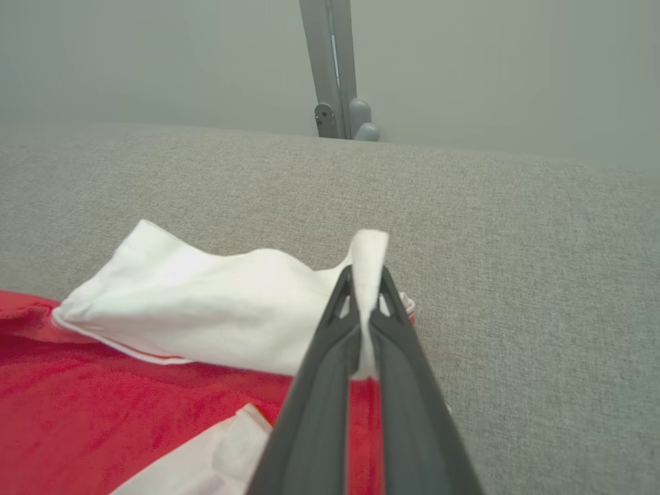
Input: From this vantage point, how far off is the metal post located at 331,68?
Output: Around 550 mm.
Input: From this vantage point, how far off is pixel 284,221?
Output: Around 252 mm.
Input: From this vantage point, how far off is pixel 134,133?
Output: Around 376 mm.
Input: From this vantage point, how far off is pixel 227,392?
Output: Around 169 mm.
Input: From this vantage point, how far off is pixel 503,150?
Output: Around 569 mm.
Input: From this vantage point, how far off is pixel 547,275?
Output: Around 202 mm.
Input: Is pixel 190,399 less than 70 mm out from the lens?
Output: No.
